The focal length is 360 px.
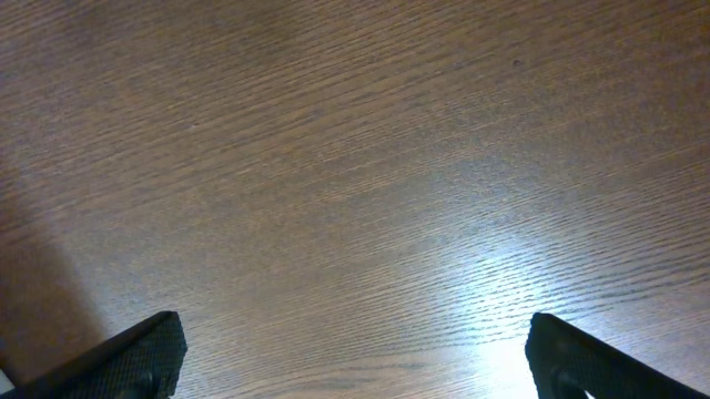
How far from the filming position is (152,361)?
81 mm

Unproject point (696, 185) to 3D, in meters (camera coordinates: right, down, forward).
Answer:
(0.205, -0.007, 0.213)

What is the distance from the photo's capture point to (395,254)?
22.4 centimetres

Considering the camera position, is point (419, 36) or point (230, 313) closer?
point (419, 36)

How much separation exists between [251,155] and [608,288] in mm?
241

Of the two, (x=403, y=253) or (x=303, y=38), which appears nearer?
(x=303, y=38)

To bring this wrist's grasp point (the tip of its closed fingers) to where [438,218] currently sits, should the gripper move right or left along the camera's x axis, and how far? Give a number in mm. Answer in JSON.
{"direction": "right", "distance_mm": 53}

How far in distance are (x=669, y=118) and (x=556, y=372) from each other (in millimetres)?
198

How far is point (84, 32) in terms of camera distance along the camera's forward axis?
0.187 meters

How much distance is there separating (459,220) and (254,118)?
134mm

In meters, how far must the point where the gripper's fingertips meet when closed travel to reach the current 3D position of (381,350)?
0.166

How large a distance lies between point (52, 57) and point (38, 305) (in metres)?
0.158

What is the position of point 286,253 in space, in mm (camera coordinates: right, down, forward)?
(-40, 34, 223)

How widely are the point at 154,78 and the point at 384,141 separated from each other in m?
0.130

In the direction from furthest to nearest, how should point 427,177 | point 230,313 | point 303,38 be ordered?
point 230,313 → point 427,177 → point 303,38

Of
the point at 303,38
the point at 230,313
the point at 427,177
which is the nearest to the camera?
the point at 303,38

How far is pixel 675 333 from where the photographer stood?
24.2cm

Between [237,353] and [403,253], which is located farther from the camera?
[237,353]

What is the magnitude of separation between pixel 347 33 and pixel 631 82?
0.158 m

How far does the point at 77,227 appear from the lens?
21.8cm

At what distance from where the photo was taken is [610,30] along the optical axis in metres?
0.189

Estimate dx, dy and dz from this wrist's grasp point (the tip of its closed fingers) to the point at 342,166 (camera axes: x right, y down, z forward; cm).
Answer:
(-0.5, -5.3, 11.4)

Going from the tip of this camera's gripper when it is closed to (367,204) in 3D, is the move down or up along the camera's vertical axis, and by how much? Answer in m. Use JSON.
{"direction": "up", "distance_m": 0.031}

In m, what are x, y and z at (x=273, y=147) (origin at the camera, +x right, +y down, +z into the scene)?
(-0.045, -0.029, 0.205)

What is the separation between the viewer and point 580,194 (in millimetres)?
214

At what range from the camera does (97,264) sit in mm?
225

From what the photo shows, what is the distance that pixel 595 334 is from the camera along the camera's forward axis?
24.2 centimetres
